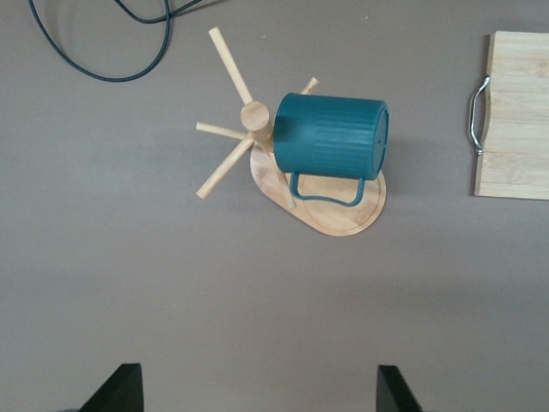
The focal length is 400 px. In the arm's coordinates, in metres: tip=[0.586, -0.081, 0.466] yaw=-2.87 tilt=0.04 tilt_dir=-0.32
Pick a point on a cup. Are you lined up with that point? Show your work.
Cup: at (332, 138)
Where the gripper would land: (288, 257)
Offset right in the image: about 0.050 m
Offset up in the image: about 0.140 m
Image right, in the arm's axes = (cos(yaw), sin(yaw)) = (cos(-2.87), sin(-2.87)) = (-0.963, -0.268)
Image up, in the arm's axes = (-sin(yaw), cos(yaw)) = (0.268, -0.963)
Move = offset right * image right + offset up * image up = 0.050 * (-0.963, -0.268) + 0.140 * (0.268, -0.963) = (-0.011, -0.148) m
Target = tip + move = (0.586, -0.081) + (-0.011, -0.148) = (0.575, -0.229) m
Distance to move = sqrt((-0.011)^2 + (-0.148)^2) = 0.148 m
Lined up (within 0.02 m)? 0.148 >= 0.02, so no
